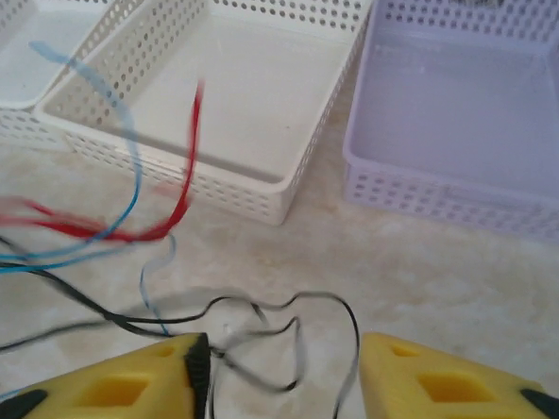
measured depth of point (442, 359):
7.5 cm
further back: point (173, 304) or point (387, 121):
point (387, 121)
camera-nearest of point (56, 243) and point (547, 30):
point (56, 243)
depth of point (228, 6):
53.7 cm
point (455, 19) camera distance:
49.5 cm
